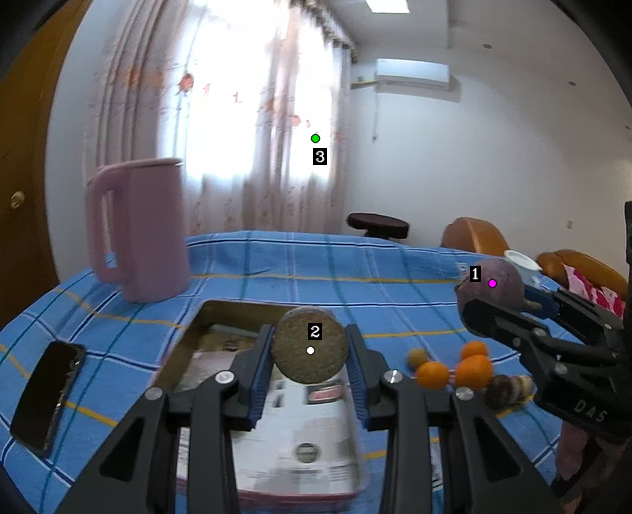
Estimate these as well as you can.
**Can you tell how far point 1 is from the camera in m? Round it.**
0.11 m

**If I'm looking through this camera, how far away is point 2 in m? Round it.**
0.10 m

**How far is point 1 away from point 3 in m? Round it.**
2.12 m

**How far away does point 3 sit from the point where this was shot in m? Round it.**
1.88 m

